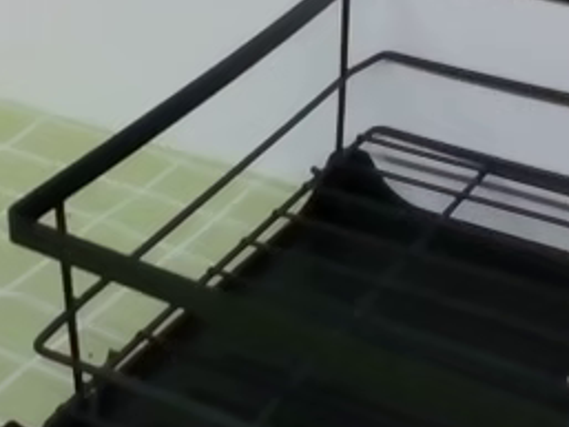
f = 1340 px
Prompt: Estimate the extra distance from the camera to the point at 45,9 compared with the point at 344,271. (Unit: inches) Just the number.
Response: 5.2

Prompt: Does the point at 118,151 appear closer to the camera than the point at 439,198 in this picture?
Response: yep

Prompt: Can you tell how far the point at 346,80 is from the camera in inches? Just the number.
Response: 28.1

Prompt: At what distance from the camera does the point at 3,45 appear in inches? Just the number.
Response: 31.9

